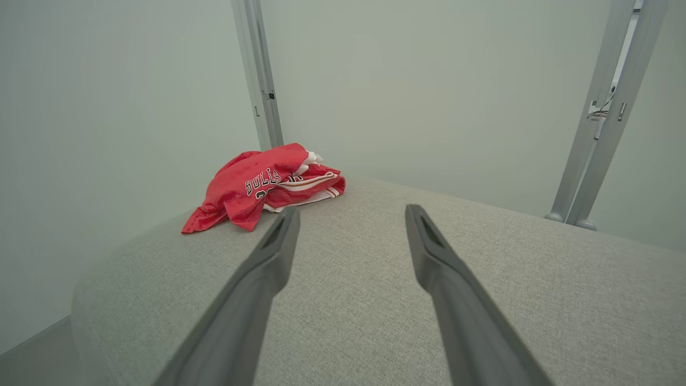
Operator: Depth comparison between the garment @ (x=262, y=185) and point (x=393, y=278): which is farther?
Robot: It would be the garment @ (x=262, y=185).
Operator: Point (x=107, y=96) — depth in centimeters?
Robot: I'd say 62.6 cm.
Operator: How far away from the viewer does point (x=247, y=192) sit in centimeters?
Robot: Depth: 40.2 cm.
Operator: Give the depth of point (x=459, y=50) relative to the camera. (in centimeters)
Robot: About 61.8 cm.
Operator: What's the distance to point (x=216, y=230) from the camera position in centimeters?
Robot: Around 41.7 cm.
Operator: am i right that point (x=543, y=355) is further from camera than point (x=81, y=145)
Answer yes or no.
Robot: No.
